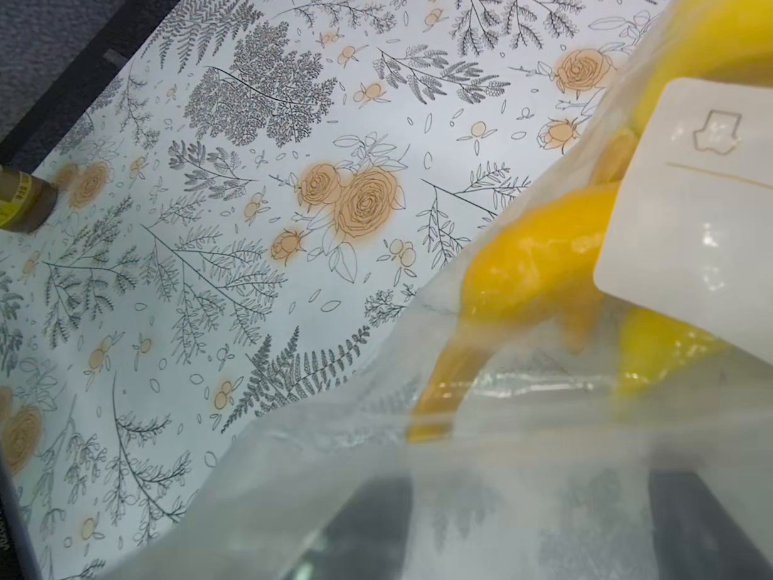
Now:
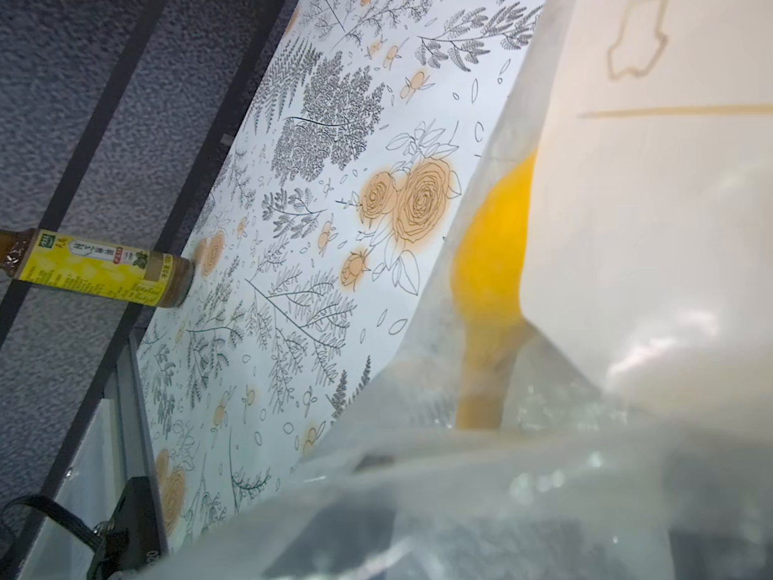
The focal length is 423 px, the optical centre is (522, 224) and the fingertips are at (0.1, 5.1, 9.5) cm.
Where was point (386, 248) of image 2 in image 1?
[325, 235]
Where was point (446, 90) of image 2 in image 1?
[401, 112]
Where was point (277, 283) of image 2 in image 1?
[188, 238]
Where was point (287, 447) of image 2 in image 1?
[194, 396]
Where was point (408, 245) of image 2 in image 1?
[348, 238]
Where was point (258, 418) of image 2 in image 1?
[155, 366]
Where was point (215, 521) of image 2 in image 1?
[91, 461]
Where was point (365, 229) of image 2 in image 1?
[303, 212]
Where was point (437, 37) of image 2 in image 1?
[397, 59]
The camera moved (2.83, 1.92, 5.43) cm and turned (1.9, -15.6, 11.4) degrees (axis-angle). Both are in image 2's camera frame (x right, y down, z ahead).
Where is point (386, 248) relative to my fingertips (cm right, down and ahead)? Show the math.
Same point in image 1: (325, 235)
Lens distortion: small
With the camera's turn undone = (325, 235) rotated by (-1.9, 15.6, -11.4) degrees = (458, 272)
Disparity in x = 458 - 386 = 72 px
Pixels from centre = 458 - 522 = -64 px
Depth = (focal length · move right - pixels from centre · move ahead) / disparity = (423 · 2.83 - (-64) · 5.43) / 72 = (1197.09 - (-347.52)) / 72 = 1544.61 / 72 = 21.5 cm
Right of the camera = (x - centre x) · depth / focal length = (386 - 522) · 21.5 / 423 = -6.9 cm
Down from the camera = (y - centre y) · depth / focal length = (248 - 224) · 21.5 / 423 = 1.2 cm
From the fingertips = (right, down, depth) - fingertips = (-6.9, 1.2, 21.5) - (0.1, 5.1, 9.5) = (-7.0, -3.9, 12.0) cm
Between the fingers? no
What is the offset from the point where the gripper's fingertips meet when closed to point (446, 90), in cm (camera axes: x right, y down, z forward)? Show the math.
Same point in image 1: (401, 112)
Lens distortion: small
With the camera's turn undone = (401, 112) rotated by (-1.9, 15.6, -11.4) degrees = (502, 145)
Disparity in x = 502 - 446 = 56 px
Pixels from centre = 502 - 522 = -20 px
Depth = (focal length · move right - pixels from centre · move ahead) / disparity = (423 · 2.83 - (-20) · 5.43) / 56 = (1197.09 - (-108.6)) / 56 = 1305.69 / 56 = 23.3 cm
Right of the camera ≈ -4.2 cm
Down from the camera ≈ -6.9 cm
From the fingertips = (right, down, depth) - fingertips = (-4.2, -6.9, 23.3) - (0.1, 5.1, 9.5) = (-4.3, -12.0, 13.8) cm
Between the fingers? no
